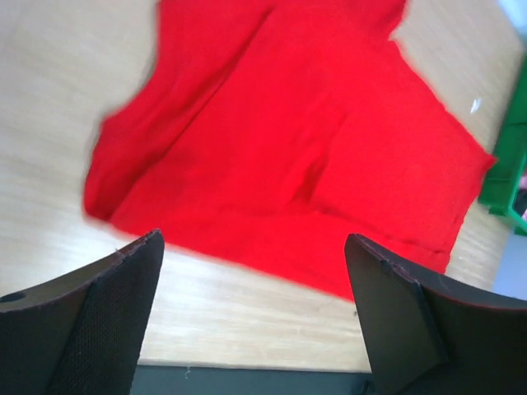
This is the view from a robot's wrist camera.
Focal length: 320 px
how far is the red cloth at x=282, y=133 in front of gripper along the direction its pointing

Around 21.1 cm

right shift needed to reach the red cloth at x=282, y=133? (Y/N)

Y

